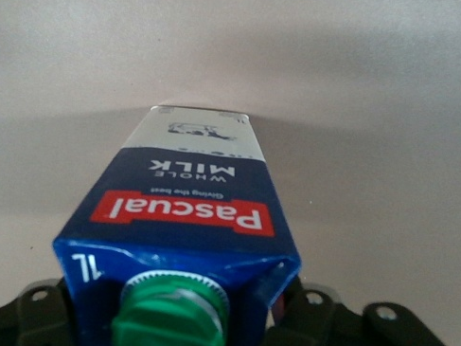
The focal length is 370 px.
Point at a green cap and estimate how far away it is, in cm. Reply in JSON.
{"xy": [174, 312], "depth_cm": 9.3}
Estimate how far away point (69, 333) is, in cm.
8.8
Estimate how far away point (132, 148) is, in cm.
17.9
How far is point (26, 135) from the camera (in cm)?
28.9
